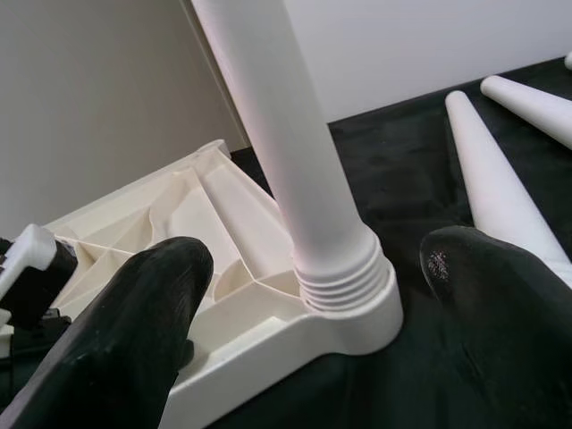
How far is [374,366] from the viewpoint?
188 mm

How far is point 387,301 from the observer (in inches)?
7.39

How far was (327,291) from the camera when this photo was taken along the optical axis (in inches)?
7.39

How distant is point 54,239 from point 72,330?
140 mm

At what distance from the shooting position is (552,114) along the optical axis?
0.993ft

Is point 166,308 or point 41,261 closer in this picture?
point 166,308

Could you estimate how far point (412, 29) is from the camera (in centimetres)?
47.0

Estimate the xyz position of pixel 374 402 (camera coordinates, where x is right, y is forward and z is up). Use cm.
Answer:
(4.4, 17.3, -9.2)

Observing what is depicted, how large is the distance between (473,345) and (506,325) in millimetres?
15

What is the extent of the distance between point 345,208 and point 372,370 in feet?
0.280

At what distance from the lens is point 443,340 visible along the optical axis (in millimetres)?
187

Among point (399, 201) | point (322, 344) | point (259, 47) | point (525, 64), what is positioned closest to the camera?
point (259, 47)

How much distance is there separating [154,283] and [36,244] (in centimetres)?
12.9

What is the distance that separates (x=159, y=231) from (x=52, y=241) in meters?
0.233

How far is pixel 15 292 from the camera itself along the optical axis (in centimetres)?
16.4

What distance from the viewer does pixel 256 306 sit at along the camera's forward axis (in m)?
0.214

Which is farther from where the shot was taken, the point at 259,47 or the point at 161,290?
the point at 259,47

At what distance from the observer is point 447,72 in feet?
1.584

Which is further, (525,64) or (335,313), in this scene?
(525,64)

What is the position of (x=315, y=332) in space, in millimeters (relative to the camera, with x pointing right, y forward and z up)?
(17, 195, -65)

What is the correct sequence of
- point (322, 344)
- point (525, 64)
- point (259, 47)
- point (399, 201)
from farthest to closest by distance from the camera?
point (525, 64), point (399, 201), point (322, 344), point (259, 47)

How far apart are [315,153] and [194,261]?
9.1 cm

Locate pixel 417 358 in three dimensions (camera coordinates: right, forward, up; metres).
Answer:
(0.068, 0.183, -0.075)
